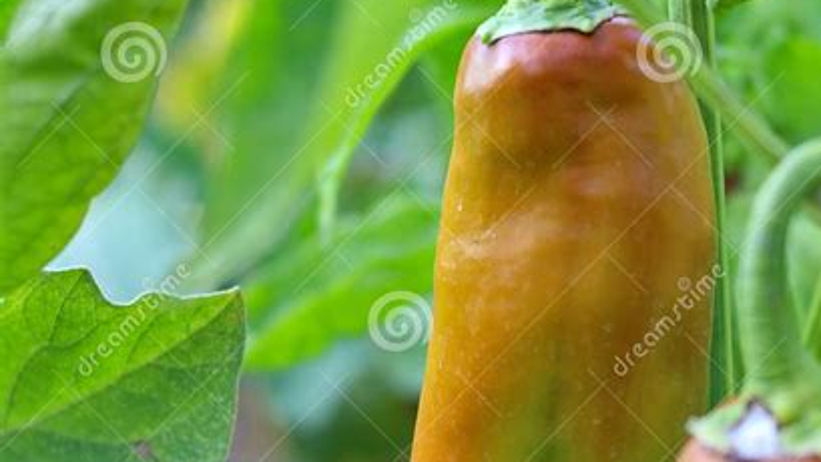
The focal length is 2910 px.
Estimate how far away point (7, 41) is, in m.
0.435
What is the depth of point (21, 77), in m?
0.433
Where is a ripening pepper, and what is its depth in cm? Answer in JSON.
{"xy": [546, 404], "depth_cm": 38.9}
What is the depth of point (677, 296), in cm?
38.7
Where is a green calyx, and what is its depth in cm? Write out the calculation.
Pixel: (773, 330)
Endpoints: (773, 458), (809, 141)
Span in the image = √((809 − 773)² + (458 − 141)²) = 319 px
Physical span ≈ 3.9 cm
Distance from the camera = focal length × physical span ÷ span in the image = 2910 × 3.9 ÷ 319 = 35.6 cm
